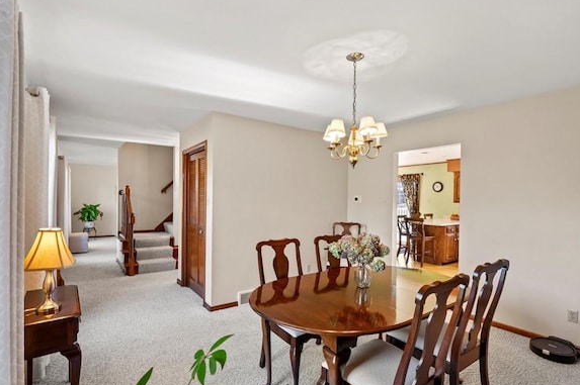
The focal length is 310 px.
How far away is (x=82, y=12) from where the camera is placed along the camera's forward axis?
1.81 metres

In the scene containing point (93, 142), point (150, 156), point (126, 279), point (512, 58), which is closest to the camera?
point (512, 58)

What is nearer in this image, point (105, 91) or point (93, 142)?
point (105, 91)

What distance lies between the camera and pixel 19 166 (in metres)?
1.20

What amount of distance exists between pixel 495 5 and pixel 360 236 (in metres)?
1.58

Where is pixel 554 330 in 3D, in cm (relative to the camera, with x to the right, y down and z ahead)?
(253, 133, 290)

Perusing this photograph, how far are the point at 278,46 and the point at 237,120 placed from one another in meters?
1.80

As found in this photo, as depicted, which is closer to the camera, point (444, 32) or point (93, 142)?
point (444, 32)

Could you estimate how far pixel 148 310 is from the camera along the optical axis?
3.59 meters

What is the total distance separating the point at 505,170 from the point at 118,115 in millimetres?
4563

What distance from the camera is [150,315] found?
11.3 feet

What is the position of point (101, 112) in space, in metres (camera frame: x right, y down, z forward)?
(-2.31, -0.98, 3.79)

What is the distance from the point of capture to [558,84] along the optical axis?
9.13 feet

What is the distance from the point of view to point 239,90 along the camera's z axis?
3.00 m

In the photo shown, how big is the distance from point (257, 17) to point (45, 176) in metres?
2.07

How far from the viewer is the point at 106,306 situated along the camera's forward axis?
145 inches

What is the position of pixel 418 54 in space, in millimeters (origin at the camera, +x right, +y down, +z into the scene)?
(930, -1001, 2250)

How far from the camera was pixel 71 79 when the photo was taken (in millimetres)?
2756

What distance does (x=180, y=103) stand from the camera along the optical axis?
3.39 metres

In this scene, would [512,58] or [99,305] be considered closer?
[512,58]

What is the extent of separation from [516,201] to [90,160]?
977cm

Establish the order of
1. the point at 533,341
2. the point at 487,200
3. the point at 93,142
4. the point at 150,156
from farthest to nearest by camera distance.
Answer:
the point at 150,156, the point at 93,142, the point at 487,200, the point at 533,341

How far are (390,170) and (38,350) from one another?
13.6ft
